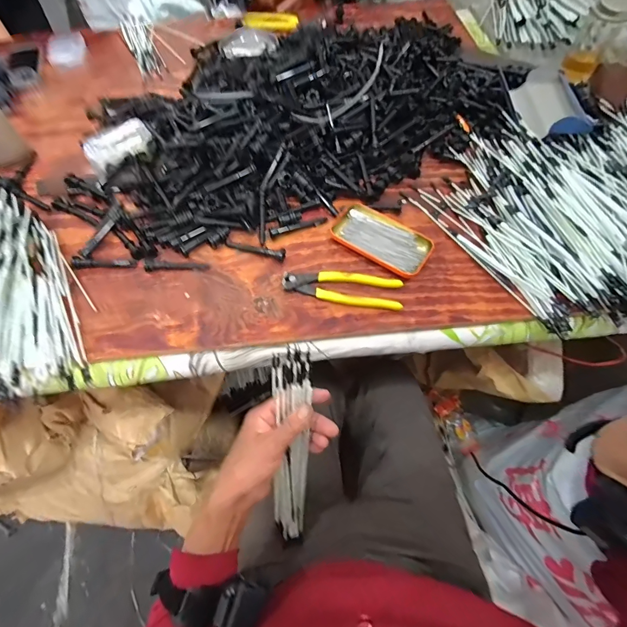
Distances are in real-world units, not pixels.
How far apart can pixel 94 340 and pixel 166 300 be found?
109 millimetres

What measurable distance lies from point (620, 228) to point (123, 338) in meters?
0.696

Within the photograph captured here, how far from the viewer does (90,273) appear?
526 mm

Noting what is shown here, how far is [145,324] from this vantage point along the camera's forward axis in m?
0.496

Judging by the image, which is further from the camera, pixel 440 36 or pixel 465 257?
pixel 440 36

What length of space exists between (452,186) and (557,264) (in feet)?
0.656

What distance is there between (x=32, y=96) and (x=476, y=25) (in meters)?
1.089

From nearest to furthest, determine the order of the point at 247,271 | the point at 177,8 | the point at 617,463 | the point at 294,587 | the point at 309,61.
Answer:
the point at 617,463, the point at 294,587, the point at 247,271, the point at 309,61, the point at 177,8

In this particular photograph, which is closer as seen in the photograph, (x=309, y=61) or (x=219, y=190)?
(x=219, y=190)

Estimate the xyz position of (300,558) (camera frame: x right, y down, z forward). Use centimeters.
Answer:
(-2.1, 32.5, 50.4)

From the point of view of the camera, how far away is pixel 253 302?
0.517 m

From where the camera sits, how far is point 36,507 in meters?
0.937

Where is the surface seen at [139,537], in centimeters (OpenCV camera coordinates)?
(-51.8, 65.5, 106.7)

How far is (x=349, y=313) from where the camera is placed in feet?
1.672

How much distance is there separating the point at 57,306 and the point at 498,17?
3.901 feet

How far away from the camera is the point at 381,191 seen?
0.605 meters

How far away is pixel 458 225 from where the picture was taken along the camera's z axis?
1.924 ft

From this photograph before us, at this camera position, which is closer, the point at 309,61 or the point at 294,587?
the point at 294,587

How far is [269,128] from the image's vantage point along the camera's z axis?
23.30 inches

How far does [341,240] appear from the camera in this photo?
557 mm

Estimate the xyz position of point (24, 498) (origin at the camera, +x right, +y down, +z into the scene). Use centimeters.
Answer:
(-77.0, 48.9, 92.9)

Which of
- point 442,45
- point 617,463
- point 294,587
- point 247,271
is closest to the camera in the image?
point 617,463

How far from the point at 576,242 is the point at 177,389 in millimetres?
748
